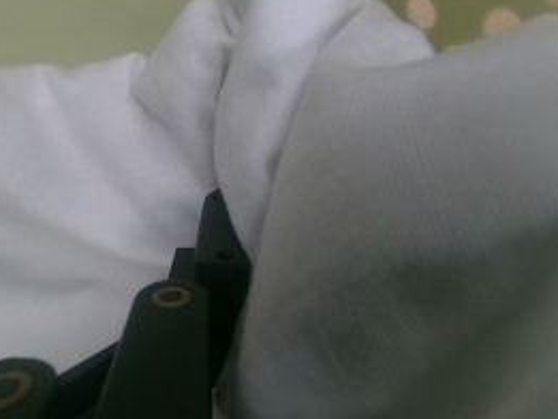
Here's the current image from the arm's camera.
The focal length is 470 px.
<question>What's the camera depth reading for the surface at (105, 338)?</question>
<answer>0.096 metres</answer>
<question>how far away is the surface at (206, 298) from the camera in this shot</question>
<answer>0.073 metres</answer>
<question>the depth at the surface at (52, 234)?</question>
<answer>0.104 metres</answer>
